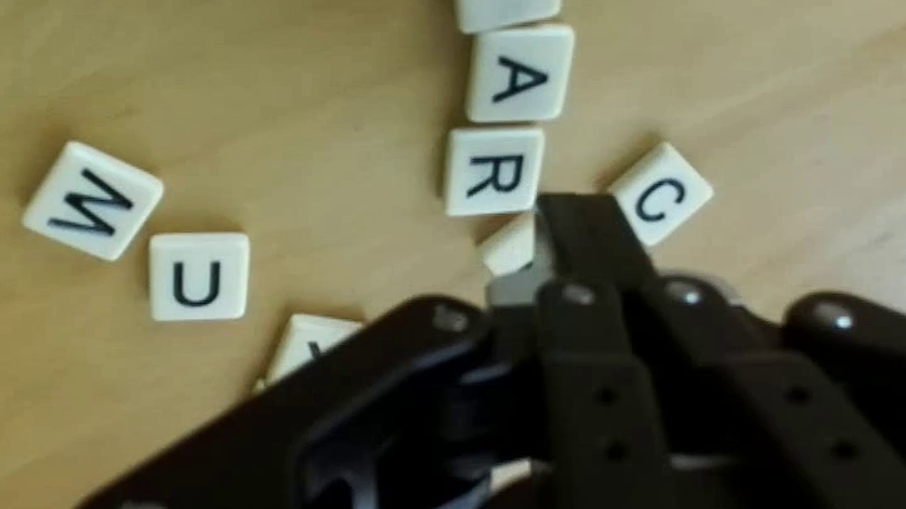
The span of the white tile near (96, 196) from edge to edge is 1.8 centimeters.
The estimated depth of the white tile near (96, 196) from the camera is 16.1 centimeters.
